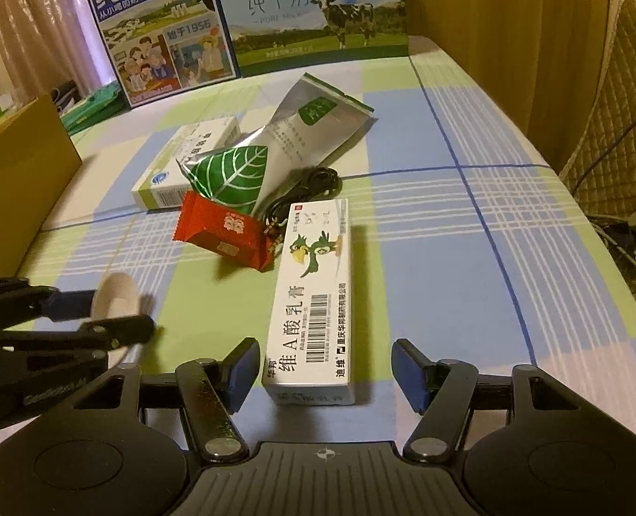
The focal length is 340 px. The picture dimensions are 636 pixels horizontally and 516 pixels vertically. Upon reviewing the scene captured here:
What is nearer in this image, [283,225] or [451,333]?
[451,333]

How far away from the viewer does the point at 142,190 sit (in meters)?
0.284

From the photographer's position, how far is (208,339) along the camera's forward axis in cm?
19.8

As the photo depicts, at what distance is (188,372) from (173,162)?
0.264 m

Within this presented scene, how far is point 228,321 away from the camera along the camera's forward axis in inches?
8.08

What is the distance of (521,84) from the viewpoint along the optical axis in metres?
0.610

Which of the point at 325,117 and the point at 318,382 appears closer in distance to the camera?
the point at 318,382

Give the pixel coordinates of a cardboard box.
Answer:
(3,191)

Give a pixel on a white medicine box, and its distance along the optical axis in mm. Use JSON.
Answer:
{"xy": [173, 158], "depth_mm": 309}

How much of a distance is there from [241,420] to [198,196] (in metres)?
0.146

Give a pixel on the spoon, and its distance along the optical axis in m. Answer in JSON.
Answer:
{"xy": [113, 298], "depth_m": 0.207}

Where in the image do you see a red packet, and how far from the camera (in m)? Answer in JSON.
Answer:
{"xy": [223, 233], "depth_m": 0.215}

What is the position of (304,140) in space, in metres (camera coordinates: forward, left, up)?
(0.275, 0.011, 0.096)

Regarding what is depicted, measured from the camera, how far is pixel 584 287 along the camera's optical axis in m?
0.172

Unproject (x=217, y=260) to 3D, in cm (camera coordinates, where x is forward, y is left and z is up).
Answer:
(24.3, 7.2, -0.2)

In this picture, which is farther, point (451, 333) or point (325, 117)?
point (325, 117)

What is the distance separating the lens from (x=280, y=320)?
6.59 inches

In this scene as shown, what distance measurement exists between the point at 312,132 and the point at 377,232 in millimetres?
107

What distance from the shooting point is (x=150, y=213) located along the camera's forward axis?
30.3 centimetres

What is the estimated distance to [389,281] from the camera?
0.674 feet

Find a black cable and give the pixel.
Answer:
(312, 186)

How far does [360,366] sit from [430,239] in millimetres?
99

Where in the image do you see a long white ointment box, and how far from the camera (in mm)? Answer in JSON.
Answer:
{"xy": [315, 303], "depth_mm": 170}
